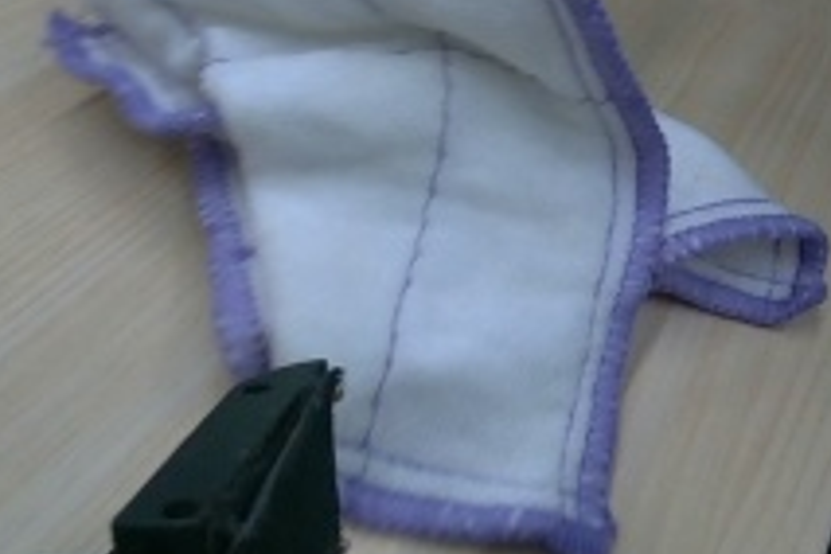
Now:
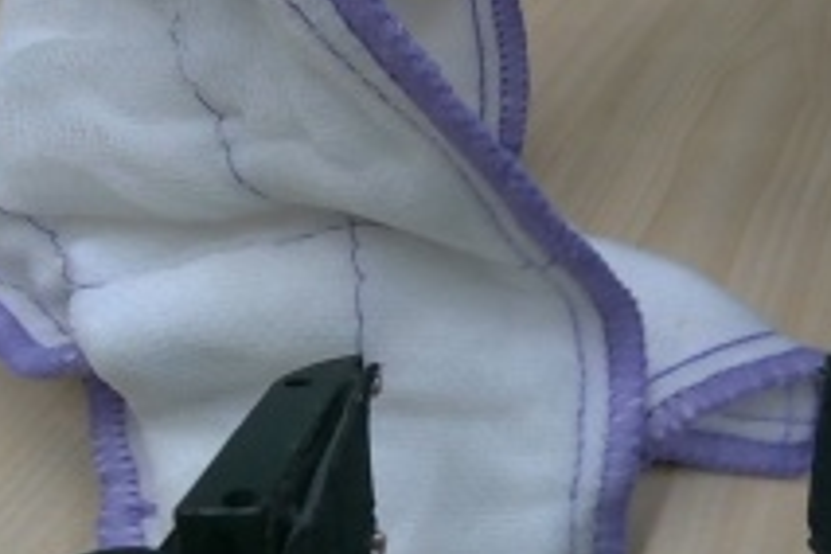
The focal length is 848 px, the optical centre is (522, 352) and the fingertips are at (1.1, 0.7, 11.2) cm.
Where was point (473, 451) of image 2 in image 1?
[522, 244]
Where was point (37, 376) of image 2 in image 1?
[163, 132]
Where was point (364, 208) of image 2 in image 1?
[464, 28]
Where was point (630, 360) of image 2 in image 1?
[654, 196]
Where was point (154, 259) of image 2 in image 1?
[275, 50]
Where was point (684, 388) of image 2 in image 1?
[695, 227]
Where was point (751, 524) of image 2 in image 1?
[727, 358]
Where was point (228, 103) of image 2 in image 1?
out of view
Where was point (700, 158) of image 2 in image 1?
[711, 67]
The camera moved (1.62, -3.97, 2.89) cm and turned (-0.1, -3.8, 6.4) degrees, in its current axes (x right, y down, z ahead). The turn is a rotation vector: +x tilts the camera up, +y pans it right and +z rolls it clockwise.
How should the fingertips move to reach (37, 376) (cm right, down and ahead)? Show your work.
In image 1: (163, 132)
Lens distortion: small
Without the rotation = (163, 132) rotated by (0.1, 3.8, -6.4) degrees = (206, 173)
Disparity in y = 173 - 376 = -203 px
Pixels from centre = 173 - 352 = -179 px
Depth = (focal length * move down - pixels from centre * move ahead) / disparity = (848 * (-3.97) - (-179) * 2.89) / (-203) = (-3366.56 - (-517.31)) / (-203) = -2849.25 / (-203) = 14.0 cm
Right of the camera = (x - centre x) * depth / focal length = (37 - 522) * 14.0 / 848 = -8.0 cm
Down from the camera = (y - centre y) * depth / focal length = (376 - 352) * 14.0 / 848 = 0.4 cm
Offset = (right, down, depth) - fingertips = (-8.0, 0.4, 14.0) - (1.1, 0.7, 11.2) = (-9.1, -0.3, 2.8) cm
Between the fingers? no
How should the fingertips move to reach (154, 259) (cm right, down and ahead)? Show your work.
In image 1: (275, 50)
Lens distortion: small
Without the rotation = (275, 50) rotated by (0.1, 3.8, -6.4) degrees = (303, 80)
Disparity in y = 80 - 259 = -179 px
Pixels from centre = 80 - 352 = -272 px
Depth = (focal length * move down - pixels from centre * move ahead) / disparity = (848 * (-3.97) - (-272) * 2.89) / (-179) = (-3366.56 - (-786.08)) / (-179) = -2580.48 / (-179) = 14.4 cm
Right of the camera = (x - centre x) * depth / focal length = (154 - 522) * 14.4 / 848 = -6.2 cm
Down from the camera = (y - centre y) * depth / focal length = (259 - 352) * 14.4 / 848 = -1.6 cm
Offset = (right, down, depth) - fingertips = (-6.2, -1.6, 14.4) - (1.1, 0.7, 11.2) = (-7.3, -2.3, 3.2) cm
Between the fingers? no
